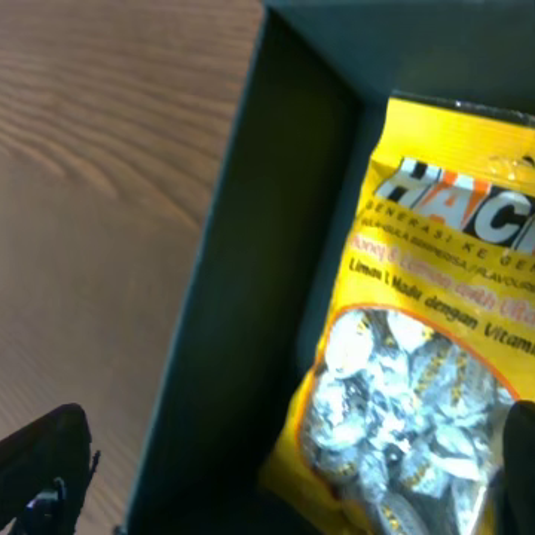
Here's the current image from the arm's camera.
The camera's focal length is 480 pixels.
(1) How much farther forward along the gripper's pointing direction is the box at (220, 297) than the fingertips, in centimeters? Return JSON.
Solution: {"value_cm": 6.9}
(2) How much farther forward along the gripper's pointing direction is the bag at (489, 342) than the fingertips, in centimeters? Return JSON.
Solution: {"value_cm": 4.8}
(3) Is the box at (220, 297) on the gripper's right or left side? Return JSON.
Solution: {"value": "left"}
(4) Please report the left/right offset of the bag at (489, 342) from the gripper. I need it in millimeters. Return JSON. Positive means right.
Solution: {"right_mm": 59}
